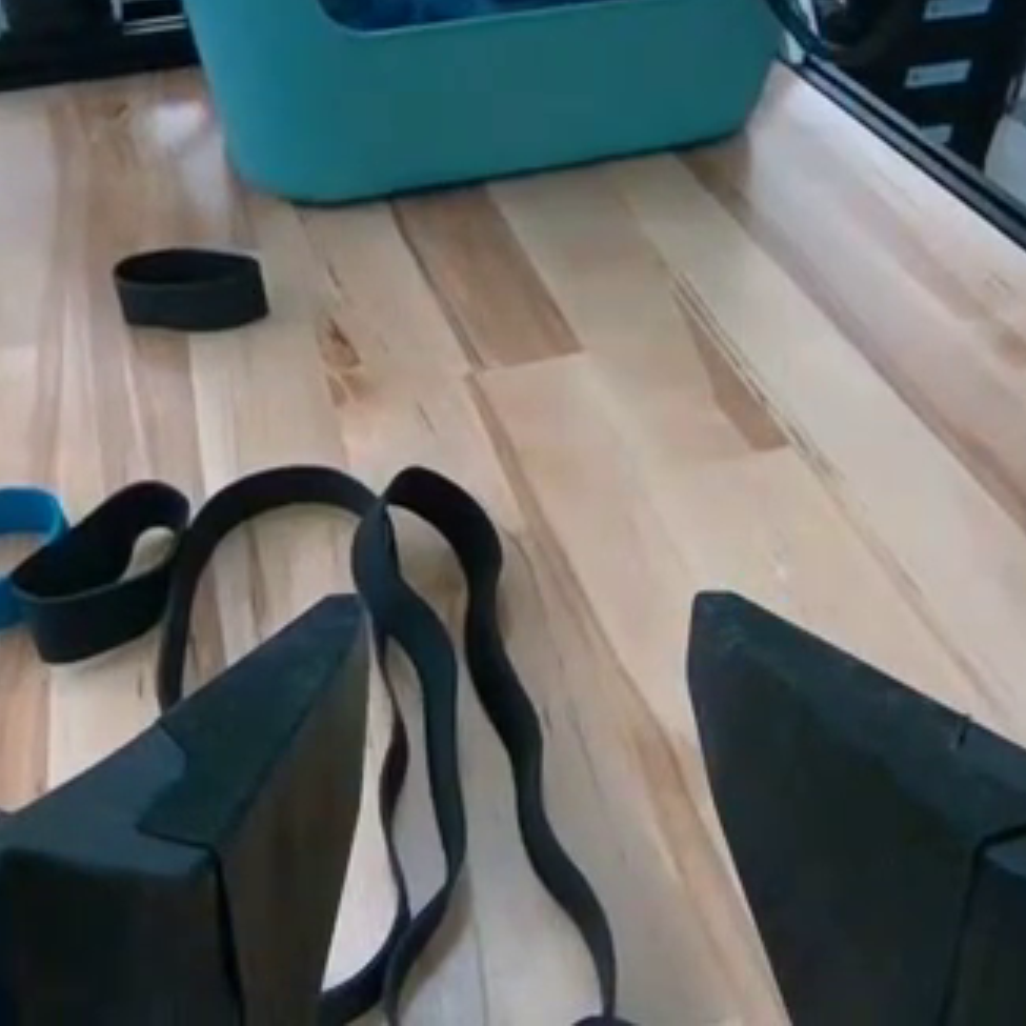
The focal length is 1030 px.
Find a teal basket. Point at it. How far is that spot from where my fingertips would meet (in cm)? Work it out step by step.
Where the fingertips would meet: pixel (543, 646), depth ~ 11.0 cm
Teal basket: pixel (367, 112), depth ~ 39.4 cm
Forward = object depth - fingertip depth = 39.4 - 11.0 = 28.4 cm
Right of the fingertips ~ -4.1 cm
Down from the fingertips ~ -15.6 cm
Total distance = sqrt(forward**2 + right**2 + down**2) = sqrt(28.4**2 + (-4.1)**2 + (-15.6)**2) = 32.7 cm
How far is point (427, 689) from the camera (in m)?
0.24
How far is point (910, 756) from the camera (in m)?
0.07
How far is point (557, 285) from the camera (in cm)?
38.3
